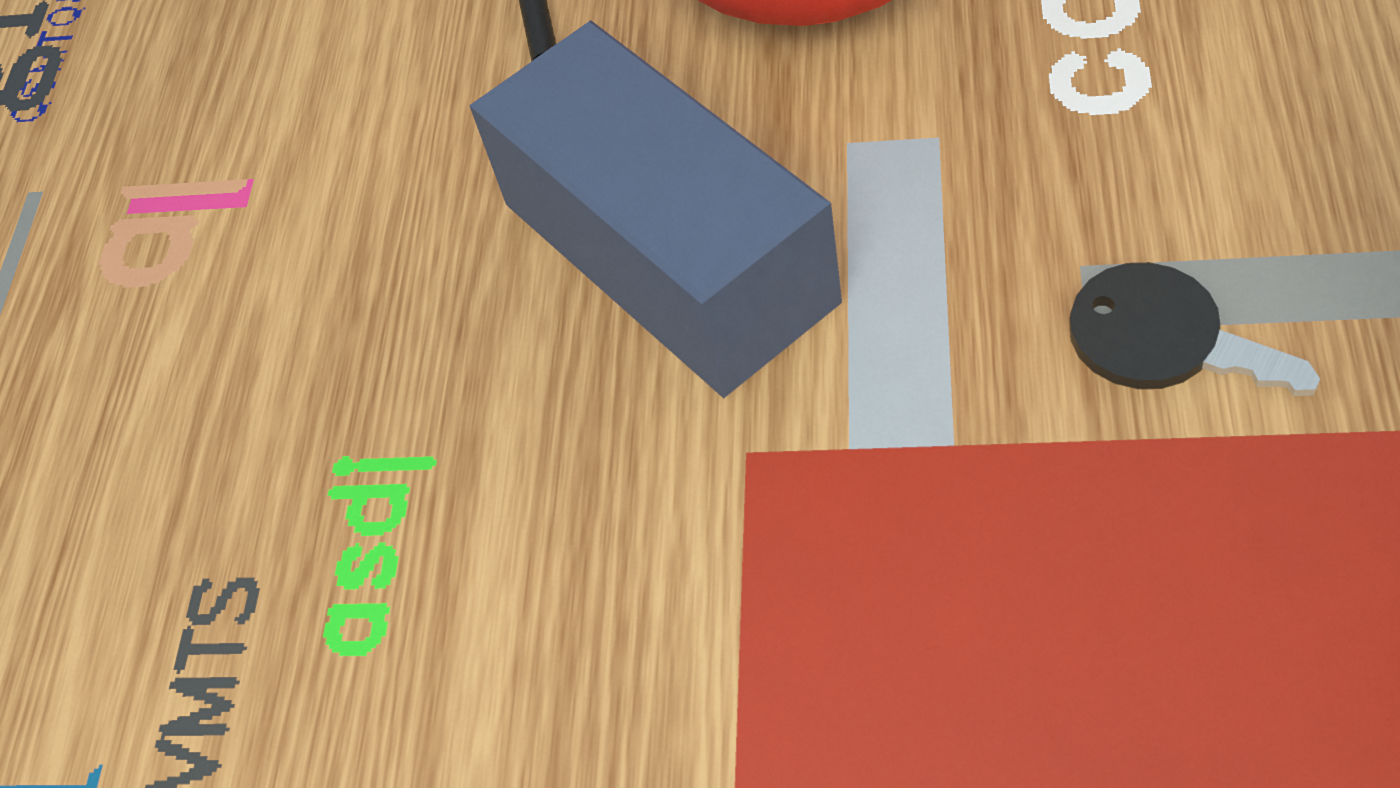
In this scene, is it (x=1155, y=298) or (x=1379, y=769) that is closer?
(x=1379, y=769)

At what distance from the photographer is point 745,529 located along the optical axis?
0.923 feet

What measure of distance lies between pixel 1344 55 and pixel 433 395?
0.193 meters

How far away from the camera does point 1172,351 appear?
0.937 feet

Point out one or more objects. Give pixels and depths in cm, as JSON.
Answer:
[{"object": "block", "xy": [662, 205], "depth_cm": 28.3}]

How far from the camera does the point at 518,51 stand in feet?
1.166

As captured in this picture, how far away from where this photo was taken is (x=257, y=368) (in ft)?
1.038

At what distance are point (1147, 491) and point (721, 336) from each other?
0.256 feet

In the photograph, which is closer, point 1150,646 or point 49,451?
point 1150,646

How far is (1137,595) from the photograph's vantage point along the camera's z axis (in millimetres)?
264

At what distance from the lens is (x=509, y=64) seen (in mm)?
353

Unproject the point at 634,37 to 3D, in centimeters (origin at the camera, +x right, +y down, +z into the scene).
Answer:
(-1.4, -7.8, 35.3)

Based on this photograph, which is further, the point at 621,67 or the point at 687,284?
the point at 621,67

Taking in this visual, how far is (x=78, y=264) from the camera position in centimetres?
33.8

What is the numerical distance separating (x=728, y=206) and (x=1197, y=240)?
0.299 feet

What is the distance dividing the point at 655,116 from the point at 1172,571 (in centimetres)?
12.2

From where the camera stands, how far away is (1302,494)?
27.0cm

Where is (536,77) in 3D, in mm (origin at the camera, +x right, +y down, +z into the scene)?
(-31, -60, 305)
